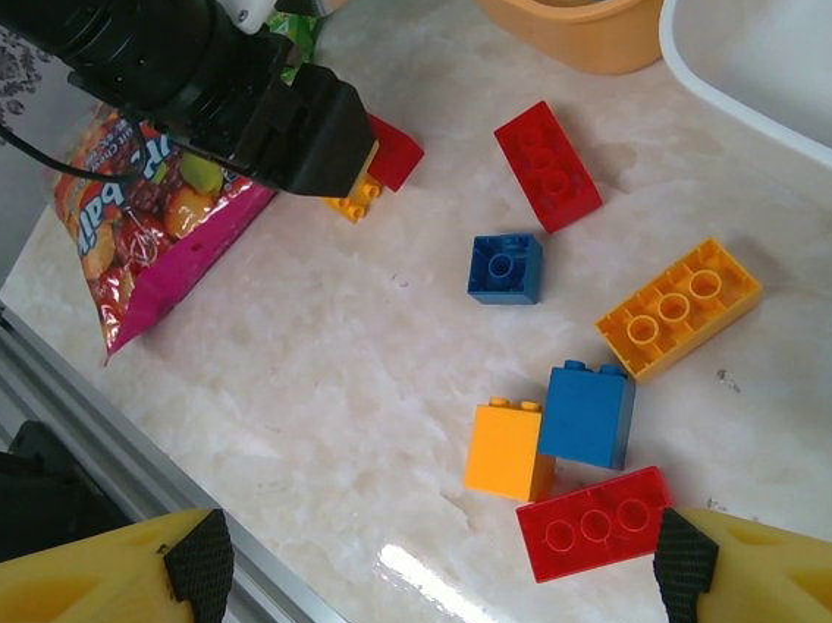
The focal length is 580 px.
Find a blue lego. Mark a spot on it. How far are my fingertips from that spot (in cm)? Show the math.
Where the fingertips would meet: pixel (445, 537), depth: about 9.3 cm
Blue lego: pixel (590, 405), depth: about 24.4 cm
Forward = object depth - fingertip depth = 24.4 - 9.3 = 15.1 cm
Right of the fingertips: about 6.2 cm
Down from the fingertips: about 0.1 cm
Straight-line distance = sqrt(forward^2 + right^2 + down^2) = sqrt(15.1^2 + 6.2^2 + 0.1^2) = 16.3 cm
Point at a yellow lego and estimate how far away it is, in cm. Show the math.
Pixel: (708, 290)
Edge pixels: (617, 357), (739, 266)
Span in pixels = sqrt((739 - 617)^2 + (357 - 266)^2) = 152 px
True span: about 6.3 cm
Depth = focal length * true span / span in pixels = 580 * 6.3 / 152 = 24.0 cm
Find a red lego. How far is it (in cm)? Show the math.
Pixel: (603, 525)
Edge pixels: (527, 545), (669, 504)
Span in pixels = sqrt((669 - 527)^2 + (545 - 504)^2) = 148 px
True span: about 6.2 cm
Depth = focal length * true span / span in pixels = 580 * 6.2 / 148 = 24.3 cm
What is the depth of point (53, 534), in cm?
38.7
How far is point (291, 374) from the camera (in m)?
0.364
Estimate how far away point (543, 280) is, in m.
0.304
